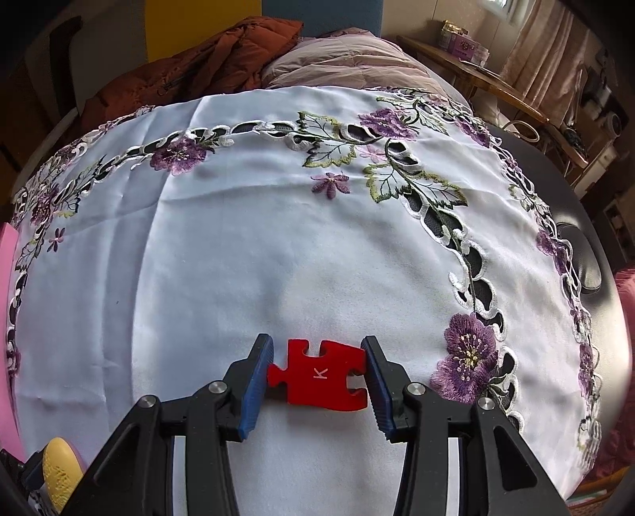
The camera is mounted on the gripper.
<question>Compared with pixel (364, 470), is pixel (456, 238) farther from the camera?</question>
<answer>Yes</answer>
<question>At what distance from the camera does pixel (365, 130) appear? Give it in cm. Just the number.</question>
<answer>20.2</answer>
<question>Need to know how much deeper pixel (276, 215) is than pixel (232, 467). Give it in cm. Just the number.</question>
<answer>6.4</answer>
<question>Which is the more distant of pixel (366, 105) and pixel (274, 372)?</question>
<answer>pixel (366, 105)</answer>
